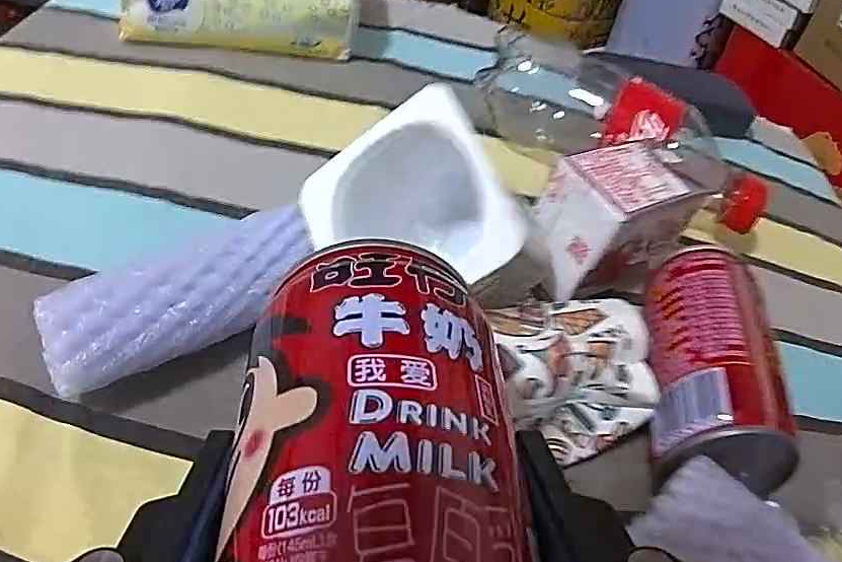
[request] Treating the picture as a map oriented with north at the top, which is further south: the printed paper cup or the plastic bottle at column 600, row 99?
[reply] the printed paper cup
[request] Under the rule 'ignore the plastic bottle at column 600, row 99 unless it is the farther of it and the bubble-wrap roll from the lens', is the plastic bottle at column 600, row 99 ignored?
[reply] no
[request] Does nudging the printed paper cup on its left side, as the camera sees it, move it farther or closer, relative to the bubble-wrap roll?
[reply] farther
